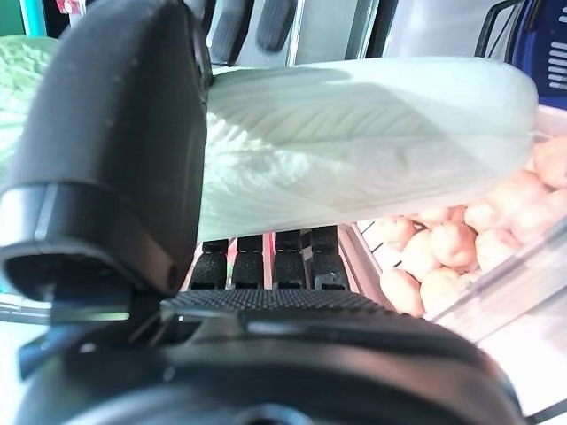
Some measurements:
I'd like the distance from the camera to the point at (x=314, y=126).
Answer:
About 3.8 inches from the camera.
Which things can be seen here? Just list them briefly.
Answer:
Black gripper, pale leafy vegetable, potato-like produce, clear-sided bin, dark blue slotted plastic item
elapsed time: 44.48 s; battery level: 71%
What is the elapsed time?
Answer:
The elapsed time is 44.48 s.
What's the range from the camera to the pale stalk @ (x=372, y=134)?
Answer:
Close to 3.8 inches.
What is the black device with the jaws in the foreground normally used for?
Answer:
It is used for gripping and picking up objects.
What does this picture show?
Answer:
A black gripper is close to a long, pale green leafy vegetable, with a bin of round, light brown produce off to the right.
